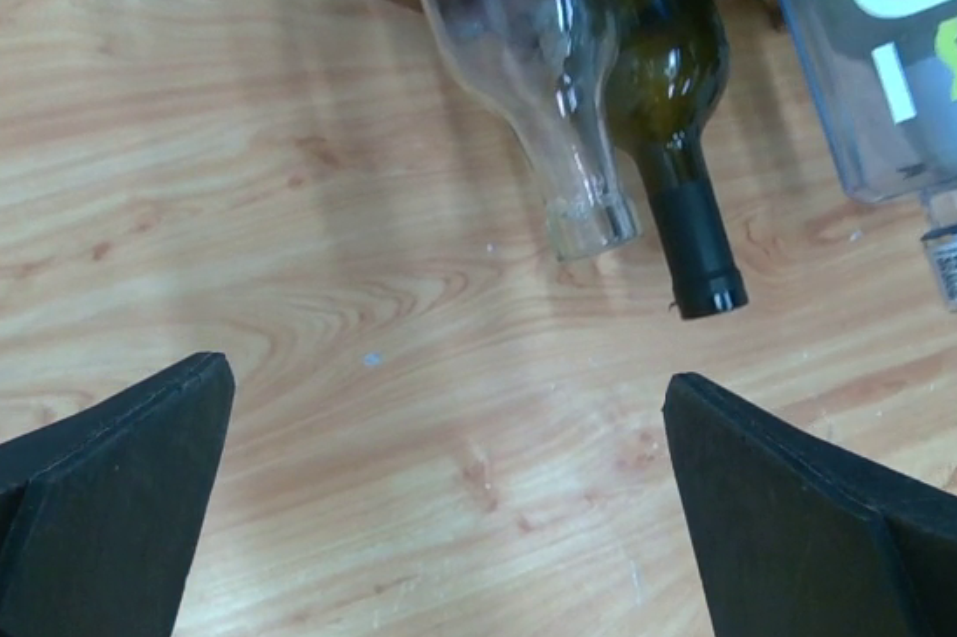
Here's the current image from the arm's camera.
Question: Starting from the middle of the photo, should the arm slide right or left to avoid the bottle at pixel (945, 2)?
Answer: Left

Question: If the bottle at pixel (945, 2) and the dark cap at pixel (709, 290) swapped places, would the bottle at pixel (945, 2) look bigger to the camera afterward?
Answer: No

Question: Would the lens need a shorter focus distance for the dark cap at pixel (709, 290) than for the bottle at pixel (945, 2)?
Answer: No

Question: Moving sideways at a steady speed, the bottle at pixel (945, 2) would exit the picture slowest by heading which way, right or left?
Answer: Left

